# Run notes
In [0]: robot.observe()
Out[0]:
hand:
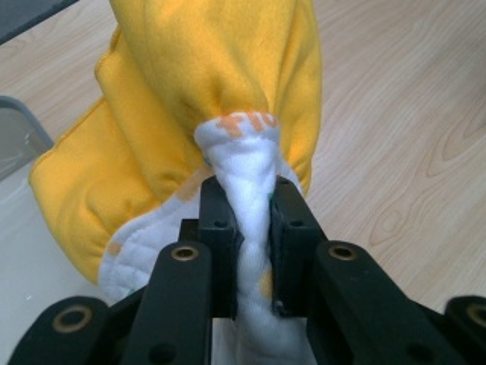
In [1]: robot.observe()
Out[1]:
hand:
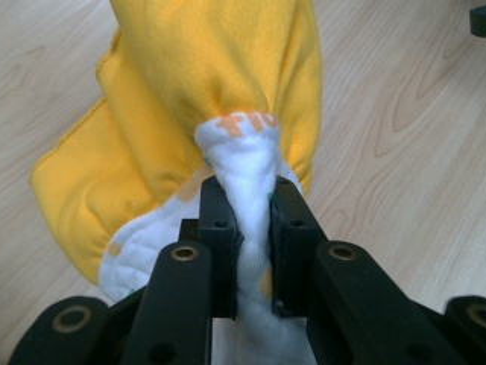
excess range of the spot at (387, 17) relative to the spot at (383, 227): 6.3 cm
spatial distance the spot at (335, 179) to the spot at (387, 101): 8.5 cm
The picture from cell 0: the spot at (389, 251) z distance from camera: 31.2 cm
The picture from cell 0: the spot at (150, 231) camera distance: 12.2 cm
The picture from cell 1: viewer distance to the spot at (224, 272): 7.8 cm
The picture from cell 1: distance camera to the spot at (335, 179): 25.2 cm
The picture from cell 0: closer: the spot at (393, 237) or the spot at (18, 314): the spot at (18, 314)
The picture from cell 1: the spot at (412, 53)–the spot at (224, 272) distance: 29.5 cm
